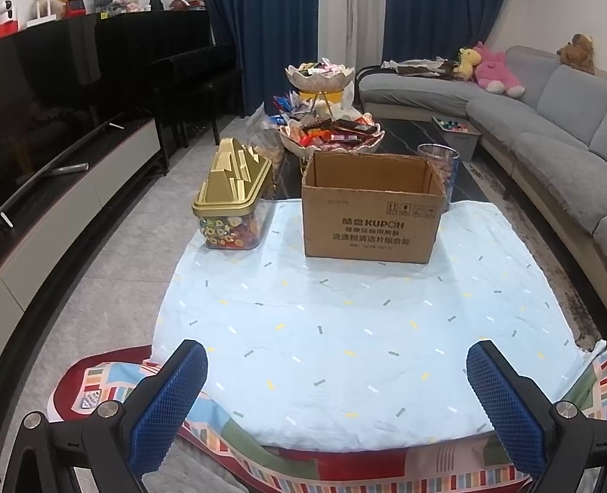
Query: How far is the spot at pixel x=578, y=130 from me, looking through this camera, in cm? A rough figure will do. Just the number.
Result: 128
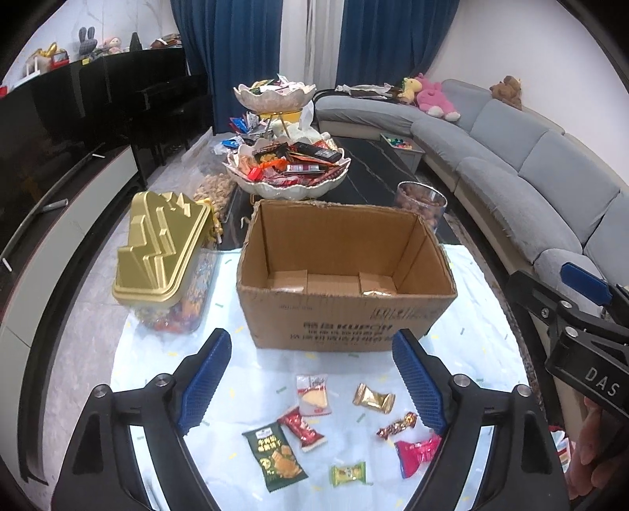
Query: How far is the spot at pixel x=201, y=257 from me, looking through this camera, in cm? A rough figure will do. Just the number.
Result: 36
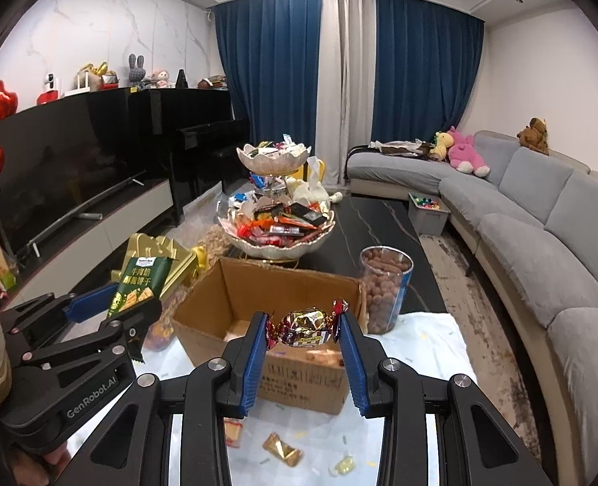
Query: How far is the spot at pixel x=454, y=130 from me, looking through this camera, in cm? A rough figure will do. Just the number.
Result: 204
